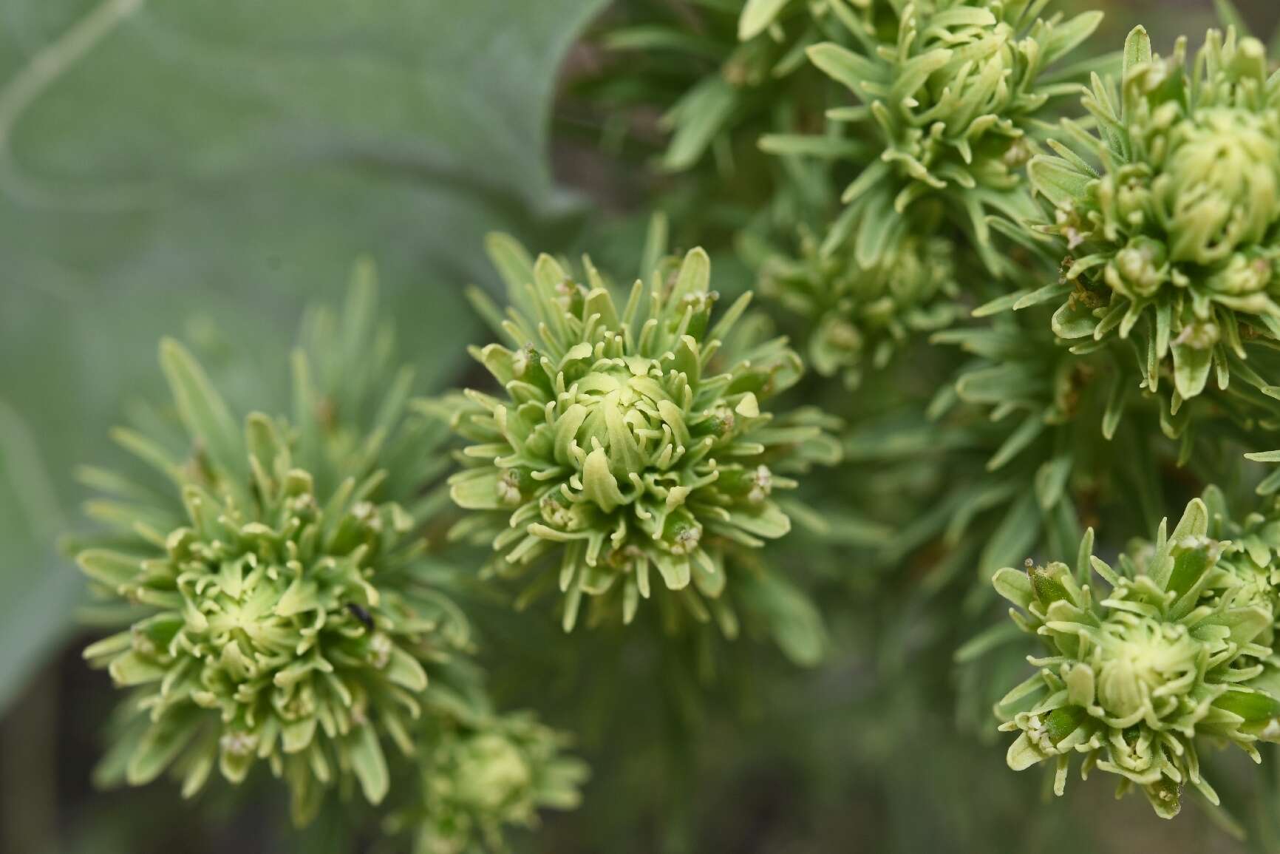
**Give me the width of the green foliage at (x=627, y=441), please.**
around 4.3 cm

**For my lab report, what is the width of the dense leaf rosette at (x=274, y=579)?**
around 4.4 cm

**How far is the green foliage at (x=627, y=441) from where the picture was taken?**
around 19.0 cm

